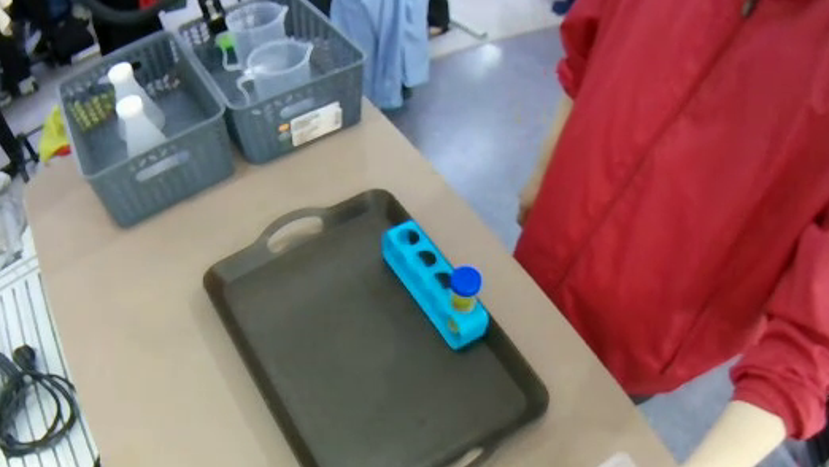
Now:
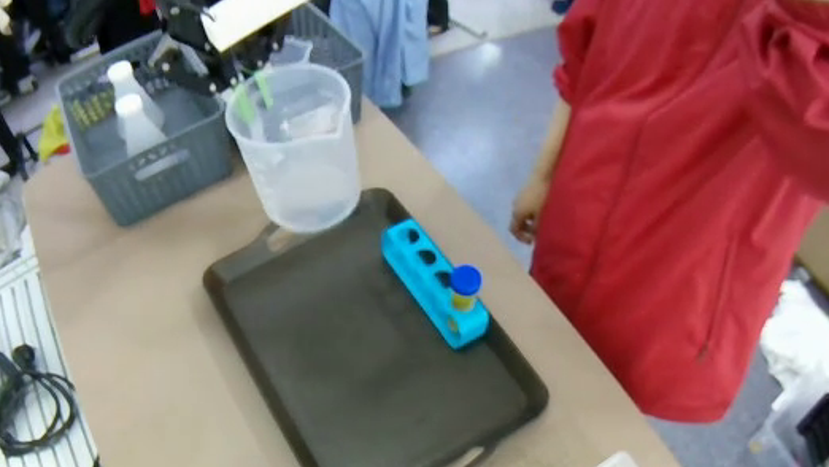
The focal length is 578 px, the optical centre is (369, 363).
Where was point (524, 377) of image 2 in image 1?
[524, 378]
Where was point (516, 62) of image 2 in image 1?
[517, 63]
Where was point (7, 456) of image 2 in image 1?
[7, 457]
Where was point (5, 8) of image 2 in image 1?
[6, 9]
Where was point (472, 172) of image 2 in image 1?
[472, 173]
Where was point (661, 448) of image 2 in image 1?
[662, 451]
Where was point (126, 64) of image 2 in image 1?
[126, 65]
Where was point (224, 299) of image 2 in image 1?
[225, 300]
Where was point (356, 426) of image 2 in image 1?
[356, 427]
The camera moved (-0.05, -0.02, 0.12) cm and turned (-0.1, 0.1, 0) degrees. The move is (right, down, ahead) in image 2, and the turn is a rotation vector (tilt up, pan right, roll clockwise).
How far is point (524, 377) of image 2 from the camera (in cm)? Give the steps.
Same point in image 1: (524, 378)
Lens distortion: small
Without the rotation = (524, 378) rotated by (0.1, -0.1, 0) degrees = (523, 377)
Disparity in x = 523 − 524 = -1 px, too small to triangulate
Estimated depth ≈ 66.1 cm
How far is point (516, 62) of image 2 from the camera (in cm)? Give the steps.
Same point in image 1: (517, 63)
Lens distortion: too large to triangulate
Estimated depth ≈ 233.5 cm
